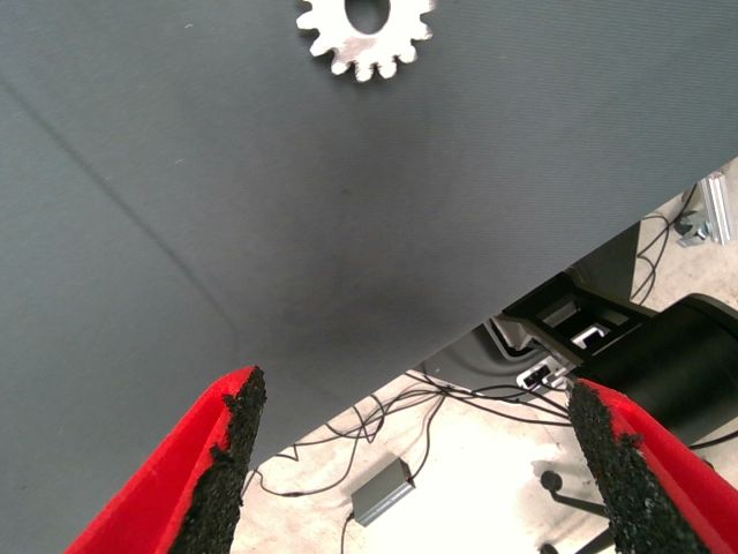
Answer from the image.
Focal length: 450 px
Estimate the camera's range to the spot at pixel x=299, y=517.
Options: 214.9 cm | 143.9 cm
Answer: 143.9 cm
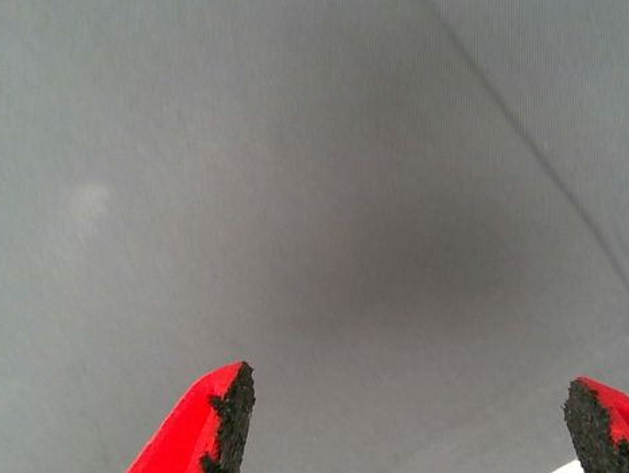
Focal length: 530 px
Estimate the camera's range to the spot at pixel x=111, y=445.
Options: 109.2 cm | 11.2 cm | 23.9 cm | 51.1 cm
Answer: 23.9 cm
